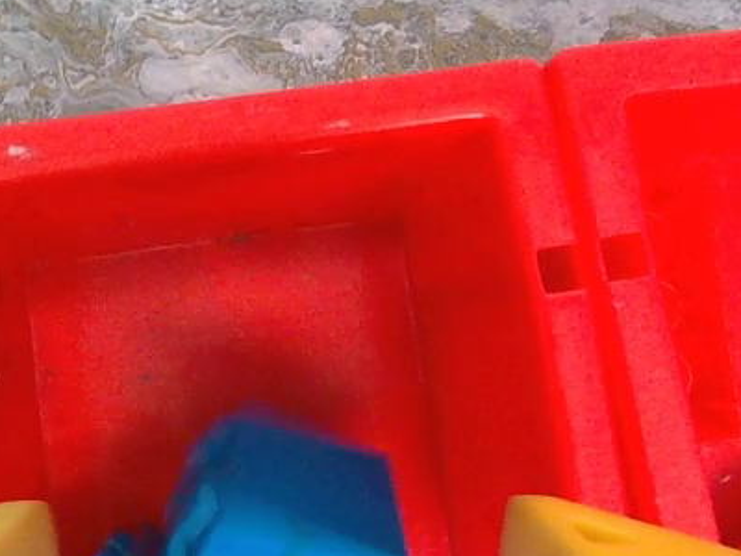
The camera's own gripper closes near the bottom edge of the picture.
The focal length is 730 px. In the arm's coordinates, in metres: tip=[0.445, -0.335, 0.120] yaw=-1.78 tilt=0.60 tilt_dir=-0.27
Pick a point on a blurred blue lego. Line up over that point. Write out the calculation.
Blurred blue lego: pixel (293, 538)
Where the gripper would land: (265, 491)
Gap right in the image ~ 0.005 m
Gap up in the image ~ -0.007 m
Image right, in the arm's axes = (cos(yaw), sin(yaw)) = (cos(-1.78), sin(-1.78)) = (-0.208, -0.978)
Image up, in the arm's axes = (-sin(yaw), cos(yaw)) = (0.978, -0.208)
Move = gap right * image right + gap up * image up = 0.005 * (-0.208, -0.978) + (-0.007) * (0.978, -0.208) = (-0.008, -0.003) m
Goal = tip + move = (0.445, -0.335) + (-0.008, -0.003) = (0.437, -0.338) m
Length of the move = sqrt((-0.008)**2 + (-0.003)**2) = 0.009 m
Lined up to begin with (within 0.02 m)? 0.009 < 0.02, so yes
